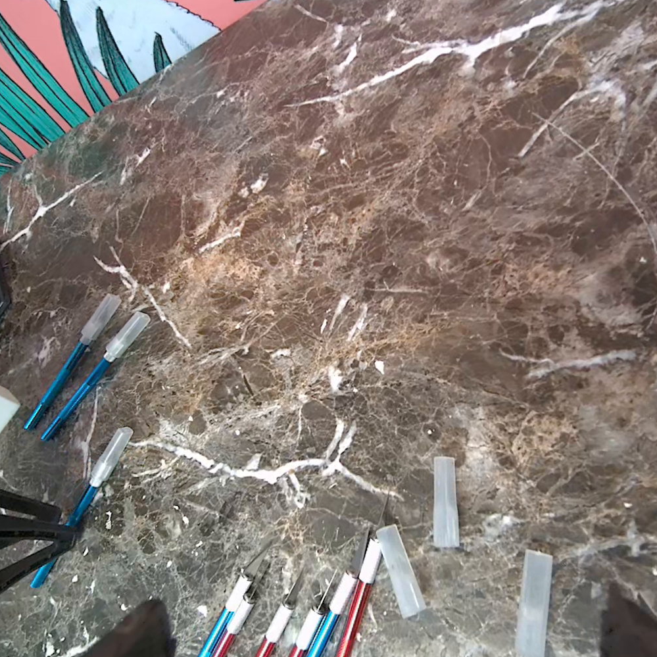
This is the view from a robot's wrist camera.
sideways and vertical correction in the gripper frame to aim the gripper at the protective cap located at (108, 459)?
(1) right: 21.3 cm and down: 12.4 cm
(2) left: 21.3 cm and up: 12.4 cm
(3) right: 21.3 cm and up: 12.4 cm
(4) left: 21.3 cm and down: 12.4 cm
4

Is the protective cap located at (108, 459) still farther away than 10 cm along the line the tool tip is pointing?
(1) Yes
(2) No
1

